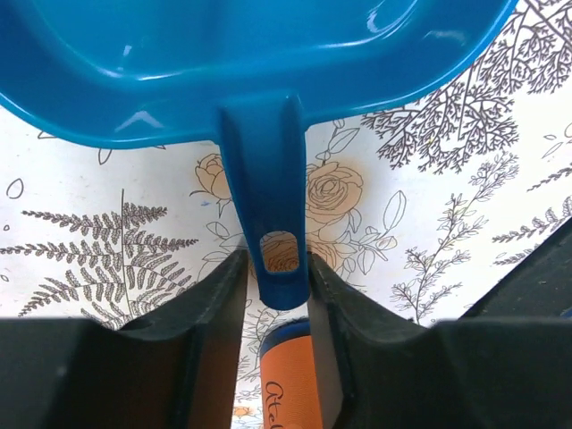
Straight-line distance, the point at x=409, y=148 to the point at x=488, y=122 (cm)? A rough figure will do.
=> 3
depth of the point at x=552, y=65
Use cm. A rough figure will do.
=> 11
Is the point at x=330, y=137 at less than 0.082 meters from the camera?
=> nope
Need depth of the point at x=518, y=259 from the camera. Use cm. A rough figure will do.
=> 17
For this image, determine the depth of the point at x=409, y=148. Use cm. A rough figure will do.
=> 12
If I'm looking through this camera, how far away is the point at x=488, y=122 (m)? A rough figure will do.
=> 0.12
